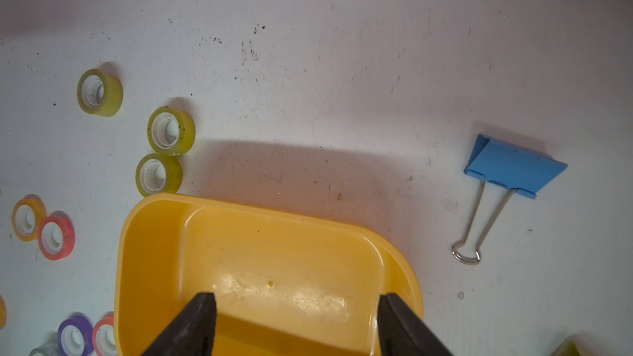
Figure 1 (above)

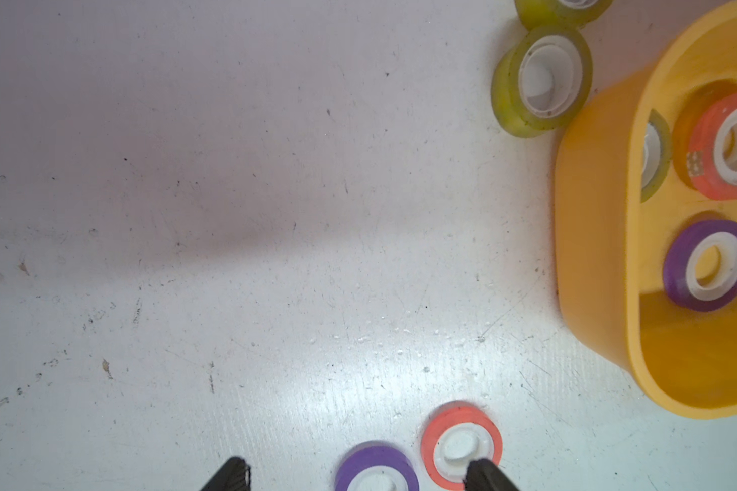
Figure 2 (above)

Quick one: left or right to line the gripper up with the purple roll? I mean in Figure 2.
right

